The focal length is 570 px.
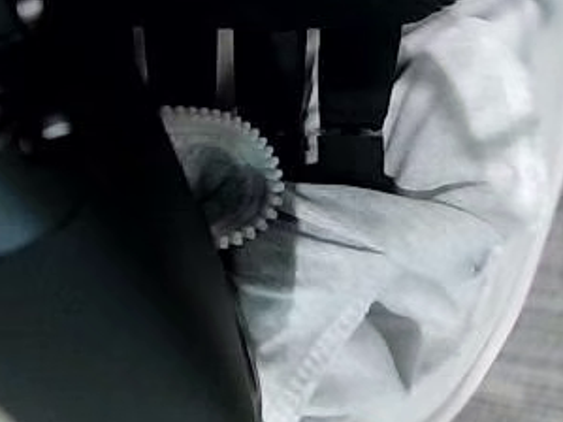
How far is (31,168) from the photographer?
0.195 feet

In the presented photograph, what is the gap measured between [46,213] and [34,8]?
0.079 feet

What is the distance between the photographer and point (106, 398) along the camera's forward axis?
8.2 centimetres

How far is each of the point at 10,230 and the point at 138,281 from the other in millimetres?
19

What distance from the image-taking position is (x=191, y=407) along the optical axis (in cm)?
9.2

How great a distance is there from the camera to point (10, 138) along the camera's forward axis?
5.8cm

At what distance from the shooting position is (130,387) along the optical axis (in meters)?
0.082

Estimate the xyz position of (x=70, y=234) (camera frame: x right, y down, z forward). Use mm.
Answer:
(-24, 3, 64)

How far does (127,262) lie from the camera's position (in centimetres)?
7.1

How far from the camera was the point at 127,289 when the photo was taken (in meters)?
0.073

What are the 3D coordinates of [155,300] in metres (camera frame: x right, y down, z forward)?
(-0.017, 0.012, 0.076)

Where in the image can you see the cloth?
(394,247)

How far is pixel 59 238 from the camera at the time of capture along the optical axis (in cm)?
6.3
